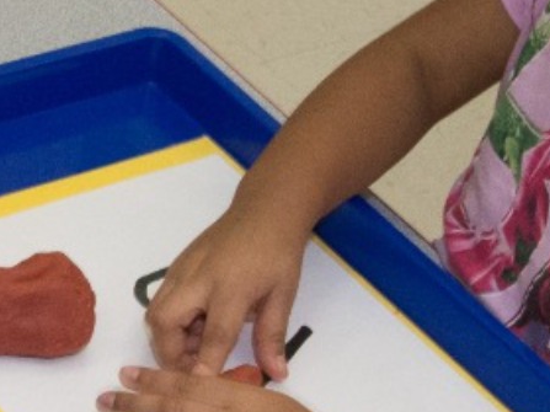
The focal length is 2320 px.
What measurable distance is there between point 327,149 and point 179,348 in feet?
0.58

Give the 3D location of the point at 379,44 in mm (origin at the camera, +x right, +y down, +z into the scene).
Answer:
(60, -95, 1378)

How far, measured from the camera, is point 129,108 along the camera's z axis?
1.30 meters

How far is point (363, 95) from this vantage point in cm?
131

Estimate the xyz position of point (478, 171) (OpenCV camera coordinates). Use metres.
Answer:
(0.12, -0.02, 1.40)

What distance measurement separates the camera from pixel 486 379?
1.16 metres

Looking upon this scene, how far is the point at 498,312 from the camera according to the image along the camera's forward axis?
1.32 meters

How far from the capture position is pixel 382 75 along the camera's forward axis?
134 centimetres

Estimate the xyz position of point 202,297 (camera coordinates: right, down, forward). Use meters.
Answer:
(-0.03, 0.04, 1.10)

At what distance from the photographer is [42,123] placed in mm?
1267

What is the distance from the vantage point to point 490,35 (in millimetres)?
1398

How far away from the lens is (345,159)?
1.22 meters

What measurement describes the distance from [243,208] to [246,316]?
0.23 feet

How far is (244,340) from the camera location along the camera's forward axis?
1.14m
